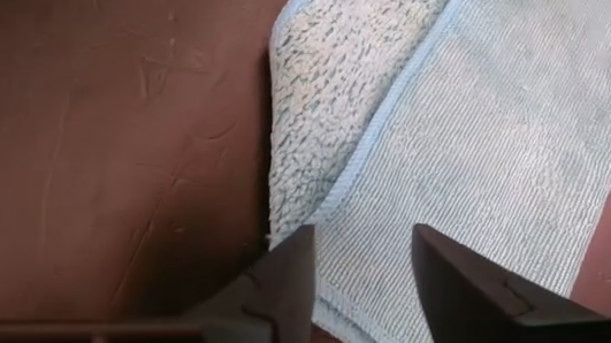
Query: Estimate the vertical offset, in the end effector's frame, from the end-effector axis to the towel near <486, 152>. (in centimeters) A rough figure will do. Say it as you would aloud.
Result: One centimetre up
Query: Which side of the fingers is the towel near <486, 152> on, and how far over (centimeters)? A rough figure will do. Say it as you would aloud.
Result: Six centimetres right
Query: How much approach distance remains between the fingertips and the towel near <486, 152> (centimeters)? A rough figure will do. Say it as you would aloud.
Result: Six centimetres
